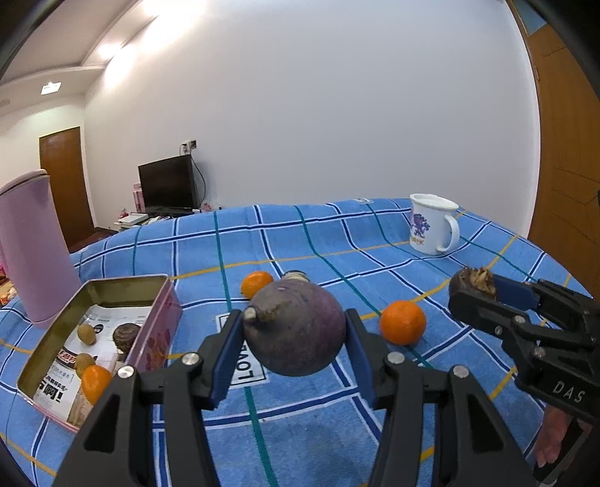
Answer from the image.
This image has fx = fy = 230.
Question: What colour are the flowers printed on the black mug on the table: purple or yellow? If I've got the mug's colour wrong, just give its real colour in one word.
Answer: White

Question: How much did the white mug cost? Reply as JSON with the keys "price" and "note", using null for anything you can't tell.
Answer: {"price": null, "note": "The price of the mug can't be told from the photo."}

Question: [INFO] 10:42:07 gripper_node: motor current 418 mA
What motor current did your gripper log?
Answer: 418 mA

Question: distance camera the open tin near (158, 333)
Answer: Close to 180 mm.

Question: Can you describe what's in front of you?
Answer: I see a table covered with a blue striped cloth, with a white mug, some orange fruit, a pinkish pitcher and an open tray with a few items in it. A round purple vegetable is between the dark jaws in front of me, and another black gripper reaches in from the right. Behind the table are a pale wall, a dark screen and wooden doors.

